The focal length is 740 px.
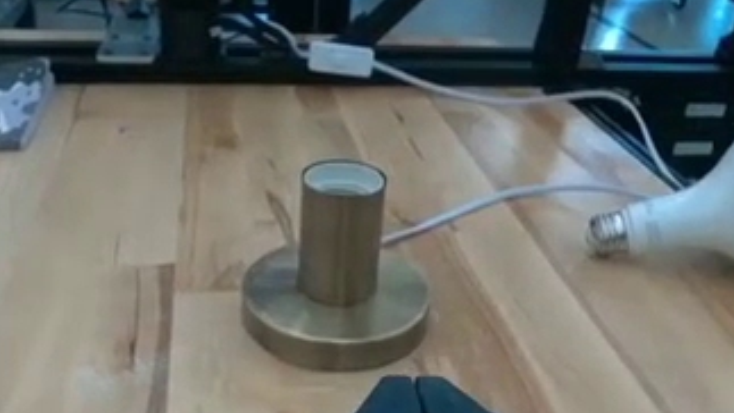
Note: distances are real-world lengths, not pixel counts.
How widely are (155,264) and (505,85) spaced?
44.8 cm

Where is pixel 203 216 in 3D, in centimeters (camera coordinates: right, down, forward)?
(-10.5, 0.7, 47.1)

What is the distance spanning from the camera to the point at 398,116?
0.654 meters

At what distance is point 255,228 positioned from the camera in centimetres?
46.0

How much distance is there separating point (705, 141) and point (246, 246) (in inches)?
22.54

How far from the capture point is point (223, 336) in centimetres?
36.1

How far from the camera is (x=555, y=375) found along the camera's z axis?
352 millimetres

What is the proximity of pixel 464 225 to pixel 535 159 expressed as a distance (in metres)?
0.133

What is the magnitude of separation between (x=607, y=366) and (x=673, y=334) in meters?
0.052

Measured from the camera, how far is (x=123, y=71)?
0.688m

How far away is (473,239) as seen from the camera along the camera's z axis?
465 mm

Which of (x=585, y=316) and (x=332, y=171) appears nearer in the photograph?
(x=332, y=171)

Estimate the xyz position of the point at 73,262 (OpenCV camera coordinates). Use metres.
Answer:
(-0.167, 0.032, 0.413)

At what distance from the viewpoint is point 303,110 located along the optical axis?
65.1cm

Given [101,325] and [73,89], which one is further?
[73,89]

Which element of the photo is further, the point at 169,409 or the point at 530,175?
the point at 530,175

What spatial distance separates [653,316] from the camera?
40.1 centimetres

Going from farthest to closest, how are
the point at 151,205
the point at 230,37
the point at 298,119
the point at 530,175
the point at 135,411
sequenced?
the point at 230,37
the point at 298,119
the point at 530,175
the point at 151,205
the point at 135,411

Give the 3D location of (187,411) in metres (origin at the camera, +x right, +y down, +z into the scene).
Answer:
(-0.079, 0.090, 0.313)

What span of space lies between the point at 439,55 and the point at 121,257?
451 millimetres

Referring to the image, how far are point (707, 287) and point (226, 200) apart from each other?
0.304 metres

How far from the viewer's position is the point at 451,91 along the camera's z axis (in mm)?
710

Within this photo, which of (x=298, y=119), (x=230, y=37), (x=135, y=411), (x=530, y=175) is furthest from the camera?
(x=230, y=37)
